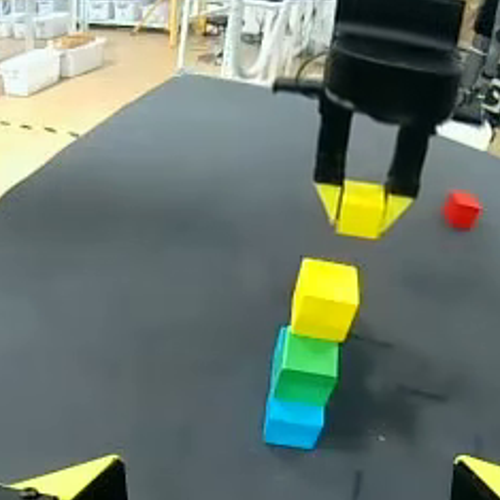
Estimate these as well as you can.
Tell me how wide the yellow cube at column 326, row 284 is. No need to be exact. Reply in plain English. Something like 3 cm.
I'd like to know which is nearer the camera: the yellow cube at column 326, row 284 or the red cube at column 458, row 209. Reply in plain English. The yellow cube sits closer.
